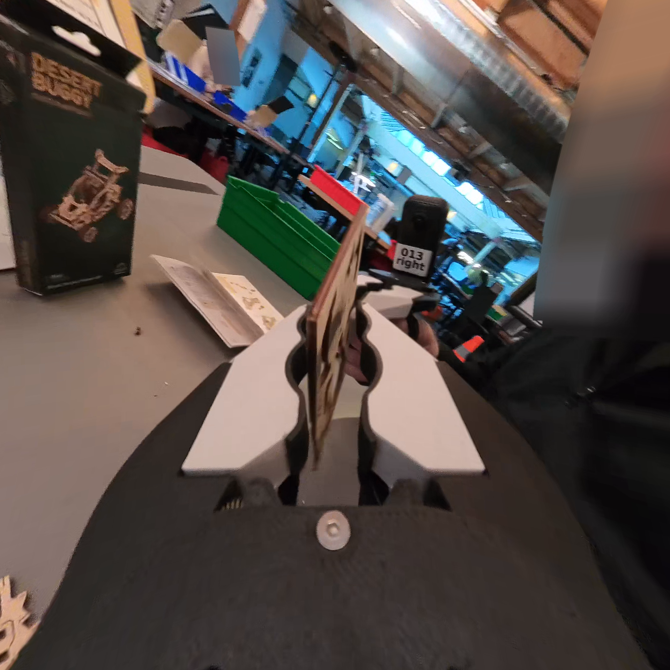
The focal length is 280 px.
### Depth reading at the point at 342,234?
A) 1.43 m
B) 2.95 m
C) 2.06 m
C

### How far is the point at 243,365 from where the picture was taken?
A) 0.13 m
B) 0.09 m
B

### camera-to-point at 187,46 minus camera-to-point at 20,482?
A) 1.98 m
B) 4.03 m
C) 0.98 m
A

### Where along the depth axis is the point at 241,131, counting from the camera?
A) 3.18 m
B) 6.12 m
A

